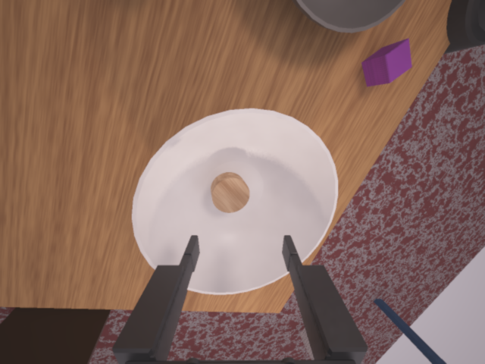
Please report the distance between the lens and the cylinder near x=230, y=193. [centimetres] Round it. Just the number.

20

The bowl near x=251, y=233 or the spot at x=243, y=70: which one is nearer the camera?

spot at x=243, y=70

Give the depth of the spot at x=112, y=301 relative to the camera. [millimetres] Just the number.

246

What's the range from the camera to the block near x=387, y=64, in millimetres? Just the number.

186

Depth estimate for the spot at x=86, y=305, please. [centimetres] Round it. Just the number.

24

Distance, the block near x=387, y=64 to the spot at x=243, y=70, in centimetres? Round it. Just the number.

16

